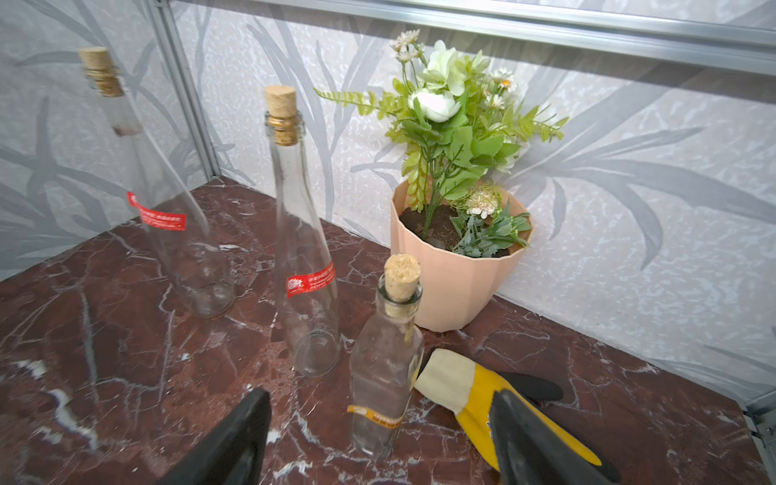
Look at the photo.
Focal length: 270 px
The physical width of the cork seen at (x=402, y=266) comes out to 0.020 meters.
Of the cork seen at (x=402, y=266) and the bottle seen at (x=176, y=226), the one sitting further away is the bottle.
